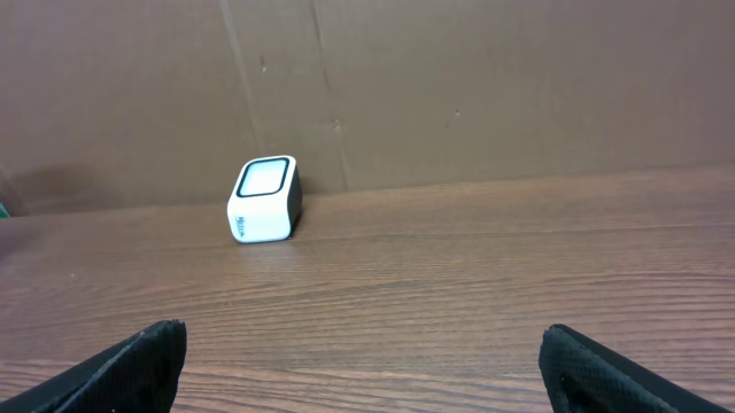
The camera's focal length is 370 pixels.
What's the camera's distance to the surface at (x=710, y=139)? A rough figure will do.

About 50 centimeters

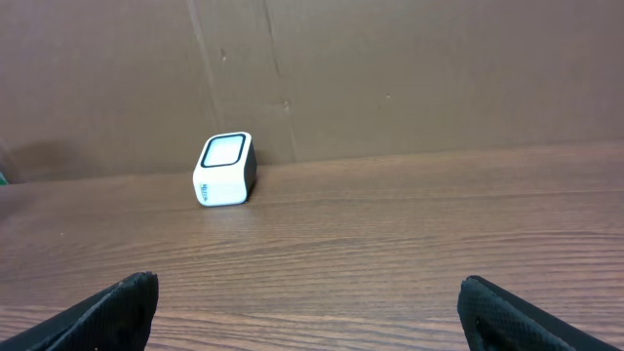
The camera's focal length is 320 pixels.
What's the camera's distance to the surface at (x=409, y=271)? A rough figure will do.

About 33 centimeters

